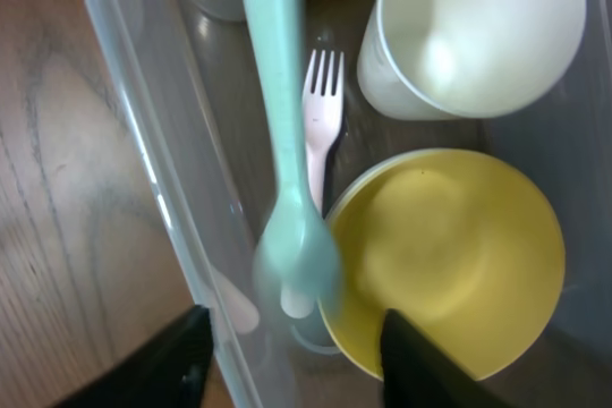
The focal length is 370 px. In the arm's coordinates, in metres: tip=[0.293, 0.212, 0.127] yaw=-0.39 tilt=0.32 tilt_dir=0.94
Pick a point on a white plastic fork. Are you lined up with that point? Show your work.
White plastic fork: at (321, 100)
Where the gripper would land: (274, 231)
Error right in the picture: about 0.027 m
Error up in the picture: about 0.080 m
Picture right, in the arm's axes = (cos(yaw), sin(yaw)) = (cos(-0.39), sin(-0.39)) = (0.925, -0.380)
Picture up, in the arm's axes = (-sin(yaw), cos(yaw)) = (0.380, 0.925)
Move = error right * picture right + error up * picture up = 0.027 * (0.925, -0.380) + 0.080 * (0.380, 0.925) = (0.055, 0.064) m
New position = tip + move = (0.293, 0.212) + (0.055, 0.064) = (0.348, 0.276) m
Distance to move = sqrt(0.055^2 + 0.064^2) = 0.084 m
Lined up (within 0.02 m)? 0.084 >= 0.02, so no
